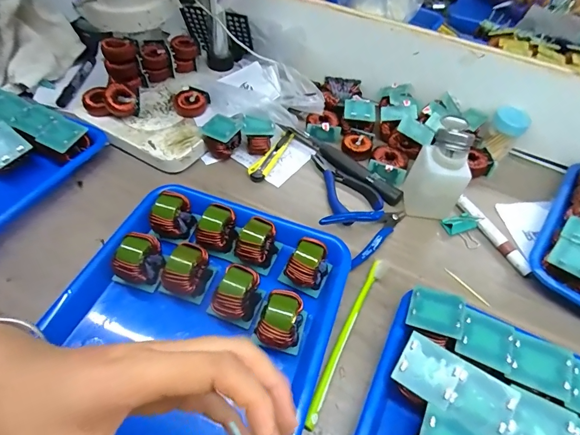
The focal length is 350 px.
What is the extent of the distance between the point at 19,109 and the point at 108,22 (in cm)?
20.4

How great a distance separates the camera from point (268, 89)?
0.54 meters

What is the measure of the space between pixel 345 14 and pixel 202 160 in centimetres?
31.6

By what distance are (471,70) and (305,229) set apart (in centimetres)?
34.6

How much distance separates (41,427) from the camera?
0.459ft

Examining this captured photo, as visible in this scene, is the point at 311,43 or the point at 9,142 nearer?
the point at 9,142

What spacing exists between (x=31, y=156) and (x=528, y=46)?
34.06 inches

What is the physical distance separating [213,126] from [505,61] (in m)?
0.41

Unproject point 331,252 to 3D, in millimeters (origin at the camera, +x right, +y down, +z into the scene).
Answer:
(47, 39, 397)

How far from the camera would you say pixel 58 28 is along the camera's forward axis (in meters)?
0.59

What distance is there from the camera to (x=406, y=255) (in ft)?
1.39

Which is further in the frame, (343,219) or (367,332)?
(343,219)

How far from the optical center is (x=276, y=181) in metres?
0.49

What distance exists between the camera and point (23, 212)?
420 millimetres

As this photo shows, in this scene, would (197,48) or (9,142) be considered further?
(197,48)

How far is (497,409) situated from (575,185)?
36.0cm

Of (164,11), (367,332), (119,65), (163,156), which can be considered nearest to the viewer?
(367,332)

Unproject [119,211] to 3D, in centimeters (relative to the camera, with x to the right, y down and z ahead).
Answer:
(-21.0, -0.8, 43.5)

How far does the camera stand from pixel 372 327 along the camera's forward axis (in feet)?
1.20

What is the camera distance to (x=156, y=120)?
20.09 inches

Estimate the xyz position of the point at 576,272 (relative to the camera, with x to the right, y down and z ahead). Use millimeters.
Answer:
(300, 57, 370)

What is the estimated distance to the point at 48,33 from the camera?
593 mm

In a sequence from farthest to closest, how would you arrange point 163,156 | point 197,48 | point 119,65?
point 197,48, point 119,65, point 163,156
